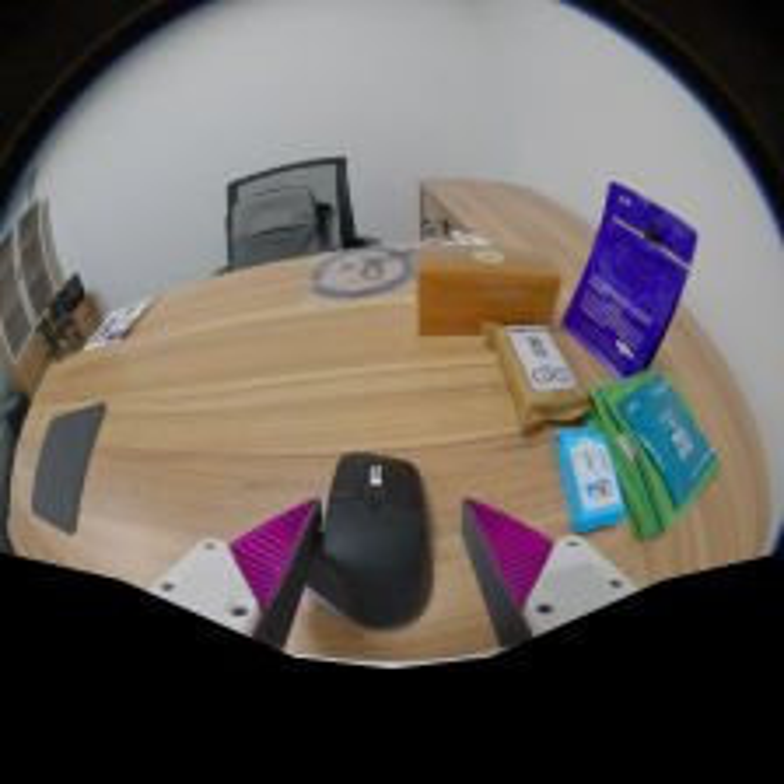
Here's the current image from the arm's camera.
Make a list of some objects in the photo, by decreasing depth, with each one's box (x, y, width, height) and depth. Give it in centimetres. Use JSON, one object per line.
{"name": "black office chair", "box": [217, 158, 161, 115], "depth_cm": 74.6}
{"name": "orange-brown box", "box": [413, 245, 151, 91], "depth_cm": 28.3}
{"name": "brown paper package", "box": [480, 322, 112, 112], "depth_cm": 22.2}
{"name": "blue wet wipes pack", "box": [556, 427, 70, 105], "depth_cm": 19.0}
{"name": "black computer mouse", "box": [308, 452, 122, 178], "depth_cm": 14.1}

